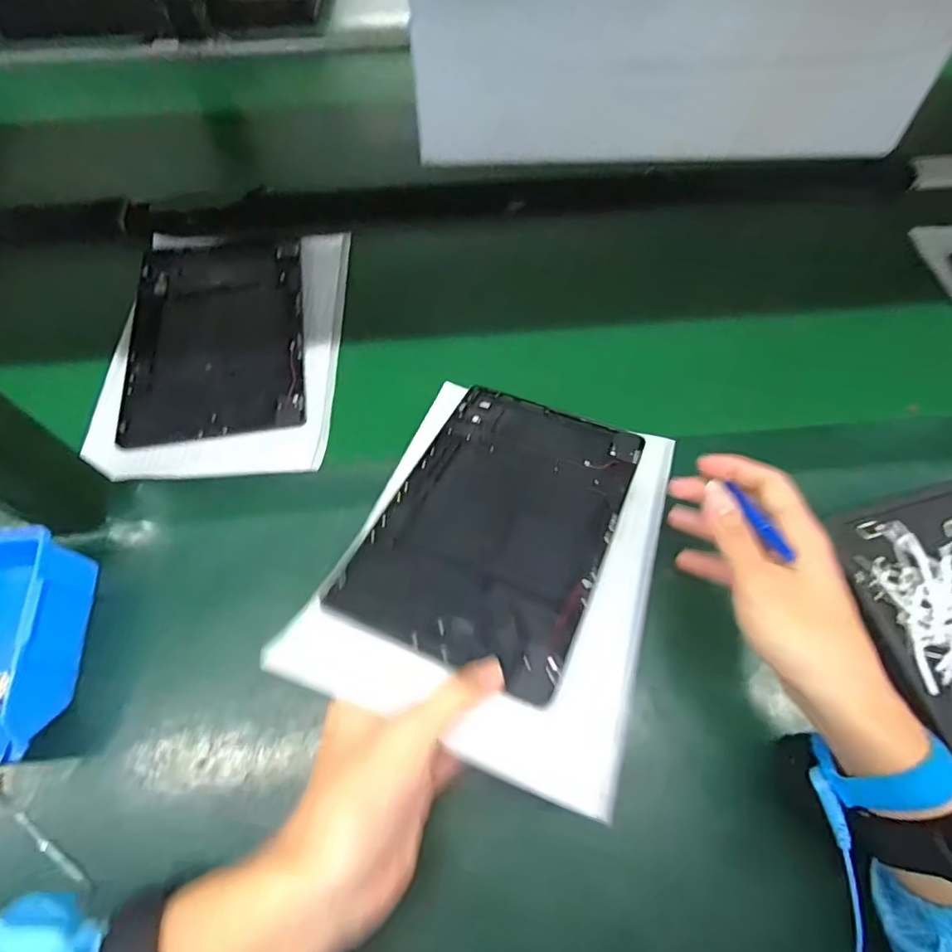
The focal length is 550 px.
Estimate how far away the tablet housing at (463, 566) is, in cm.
39.8
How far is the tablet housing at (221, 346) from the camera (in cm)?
51.8
